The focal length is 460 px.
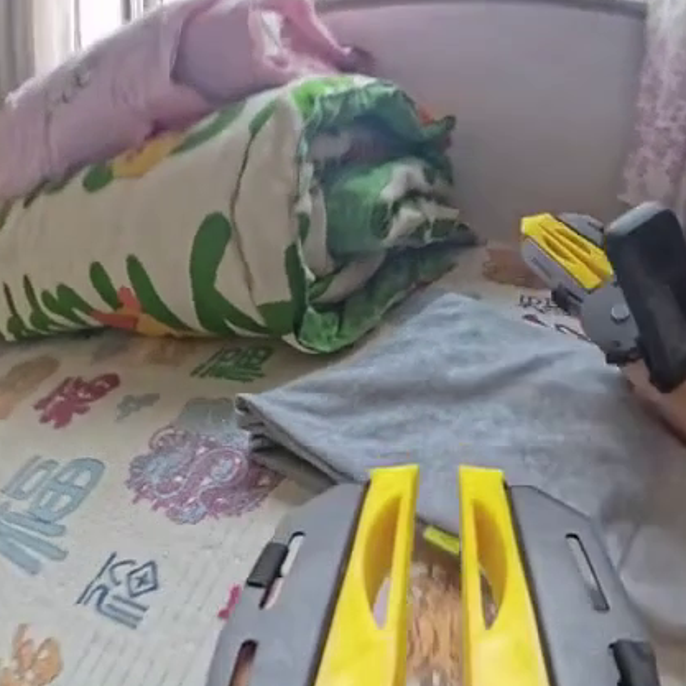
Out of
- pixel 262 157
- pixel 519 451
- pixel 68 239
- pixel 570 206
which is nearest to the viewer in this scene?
pixel 519 451

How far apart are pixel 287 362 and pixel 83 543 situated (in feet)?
1.163

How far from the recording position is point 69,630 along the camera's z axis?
0.298 metres

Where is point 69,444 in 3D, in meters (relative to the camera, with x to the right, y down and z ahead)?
(-0.357, 0.109, 0.545)

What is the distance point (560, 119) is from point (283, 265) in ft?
2.488

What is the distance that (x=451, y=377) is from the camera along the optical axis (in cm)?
56.3

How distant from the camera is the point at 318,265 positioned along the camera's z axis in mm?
658

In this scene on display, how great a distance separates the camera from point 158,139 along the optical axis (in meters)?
0.718

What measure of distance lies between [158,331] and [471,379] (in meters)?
0.517

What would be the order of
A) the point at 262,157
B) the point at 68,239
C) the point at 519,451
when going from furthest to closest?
the point at 68,239 → the point at 262,157 → the point at 519,451

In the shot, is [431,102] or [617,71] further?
[431,102]

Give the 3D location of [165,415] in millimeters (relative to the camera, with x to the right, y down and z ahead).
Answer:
(-228, 82, 572)

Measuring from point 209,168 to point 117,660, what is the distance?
556mm

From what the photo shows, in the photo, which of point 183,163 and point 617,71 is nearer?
point 183,163

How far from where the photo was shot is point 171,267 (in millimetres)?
641

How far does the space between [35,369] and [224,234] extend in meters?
0.514

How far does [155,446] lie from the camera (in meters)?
0.512

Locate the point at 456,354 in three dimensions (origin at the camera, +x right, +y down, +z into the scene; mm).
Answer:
(150, 13, 609)

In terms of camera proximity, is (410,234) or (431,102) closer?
(410,234)

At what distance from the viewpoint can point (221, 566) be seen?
349 mm

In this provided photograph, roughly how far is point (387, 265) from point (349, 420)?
0.414 metres

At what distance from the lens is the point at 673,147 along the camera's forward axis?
0.713 m

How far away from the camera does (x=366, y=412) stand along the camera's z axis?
52.5 centimetres
